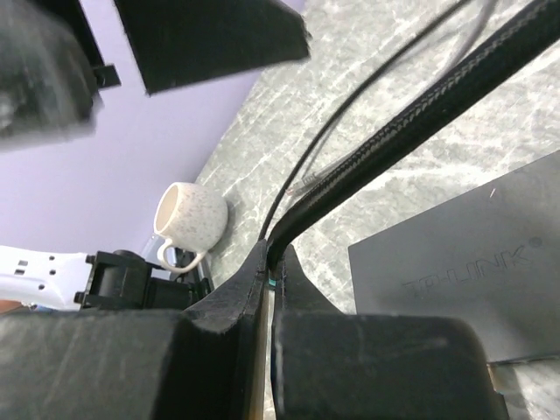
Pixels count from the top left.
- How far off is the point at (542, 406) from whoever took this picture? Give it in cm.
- approximately 17.6 centimeters
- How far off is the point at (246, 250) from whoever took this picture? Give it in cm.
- approximately 44.8 centimeters
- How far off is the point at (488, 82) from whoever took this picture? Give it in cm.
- approximately 7.7 centimeters
